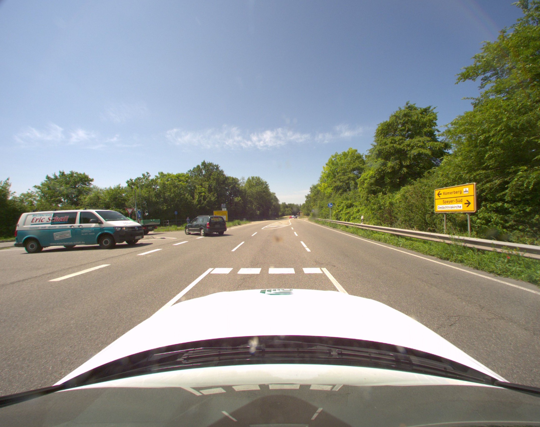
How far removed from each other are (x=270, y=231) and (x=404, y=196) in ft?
32.7

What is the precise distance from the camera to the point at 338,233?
15.2 m

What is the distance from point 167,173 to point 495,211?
4775 centimetres

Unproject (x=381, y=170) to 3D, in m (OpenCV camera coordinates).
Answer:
(9.29, -3.53, 17.42)

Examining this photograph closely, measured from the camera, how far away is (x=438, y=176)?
11.6 meters

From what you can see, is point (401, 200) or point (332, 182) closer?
point (401, 200)

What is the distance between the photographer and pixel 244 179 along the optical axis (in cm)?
6678

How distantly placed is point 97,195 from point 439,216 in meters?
40.8

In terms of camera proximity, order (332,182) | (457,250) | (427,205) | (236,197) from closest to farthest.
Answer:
(457,250) → (427,205) → (332,182) → (236,197)

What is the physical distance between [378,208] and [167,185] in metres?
39.0

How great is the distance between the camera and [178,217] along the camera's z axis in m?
38.1

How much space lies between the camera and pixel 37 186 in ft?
95.5

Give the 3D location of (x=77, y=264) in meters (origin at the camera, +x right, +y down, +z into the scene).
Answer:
(-6.24, 1.62, 6.44)

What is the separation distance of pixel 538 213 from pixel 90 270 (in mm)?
14057

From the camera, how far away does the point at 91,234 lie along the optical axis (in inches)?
372

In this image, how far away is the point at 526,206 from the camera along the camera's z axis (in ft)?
27.1

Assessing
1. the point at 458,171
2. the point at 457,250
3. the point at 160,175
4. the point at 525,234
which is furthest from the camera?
the point at 160,175

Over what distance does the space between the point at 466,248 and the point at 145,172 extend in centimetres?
4662

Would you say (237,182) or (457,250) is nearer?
(457,250)

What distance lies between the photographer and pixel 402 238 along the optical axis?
30.1 ft

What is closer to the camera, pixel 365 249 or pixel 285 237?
pixel 365 249

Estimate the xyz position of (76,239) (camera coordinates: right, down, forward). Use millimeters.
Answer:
(-9231, 1265, 9444)

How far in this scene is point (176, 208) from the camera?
38.1m
